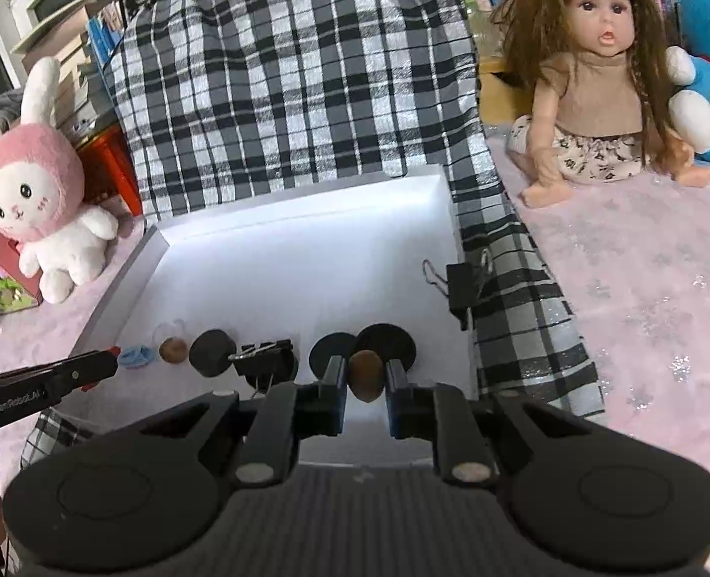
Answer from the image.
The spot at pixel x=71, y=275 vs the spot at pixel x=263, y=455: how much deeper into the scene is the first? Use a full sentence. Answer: The extra depth of the spot at pixel x=71, y=275 over the spot at pixel x=263, y=455 is 12.8 inches.
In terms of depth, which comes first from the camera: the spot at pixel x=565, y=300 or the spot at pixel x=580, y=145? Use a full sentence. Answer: Depth-wise, of the spot at pixel x=565, y=300 and the spot at pixel x=580, y=145, the nearer is the spot at pixel x=565, y=300.
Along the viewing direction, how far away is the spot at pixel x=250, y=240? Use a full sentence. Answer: Measured from the camera, the spot at pixel x=250, y=240 is 13.1 inches away.
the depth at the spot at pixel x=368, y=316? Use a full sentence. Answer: The spot at pixel x=368, y=316 sits 9.3 inches from the camera.
